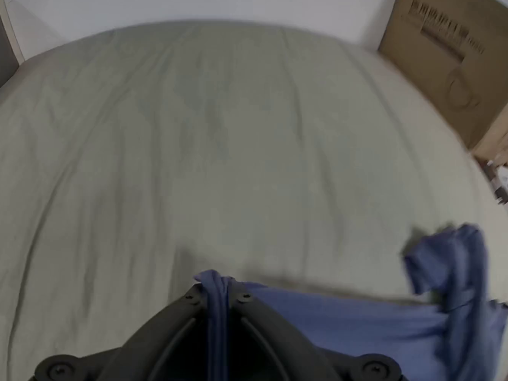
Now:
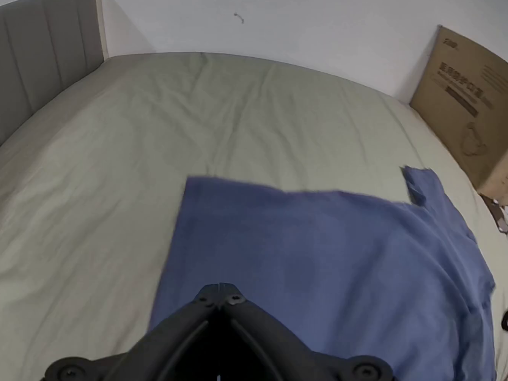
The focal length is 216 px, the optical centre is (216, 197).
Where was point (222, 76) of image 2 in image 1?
[118, 54]
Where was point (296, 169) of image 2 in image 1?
[159, 178]
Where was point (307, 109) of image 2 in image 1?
[217, 70]
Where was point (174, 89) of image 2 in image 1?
[55, 87]
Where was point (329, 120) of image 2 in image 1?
[249, 80]
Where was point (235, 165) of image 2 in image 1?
[72, 189]
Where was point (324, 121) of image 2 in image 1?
[240, 83]
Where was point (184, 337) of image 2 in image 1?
on the gripper
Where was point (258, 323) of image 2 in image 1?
on the gripper
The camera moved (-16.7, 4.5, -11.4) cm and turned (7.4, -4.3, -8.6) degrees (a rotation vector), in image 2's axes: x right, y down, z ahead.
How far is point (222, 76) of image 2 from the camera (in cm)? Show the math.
Match in image 1: (118, 54)
Lens distortion: too large to triangulate
Depth by eye ≈ 56.9 cm
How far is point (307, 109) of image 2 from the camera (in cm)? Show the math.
Match in image 1: (217, 70)
Lens distortion: too large to triangulate
Depth by eye ≈ 47.5 cm
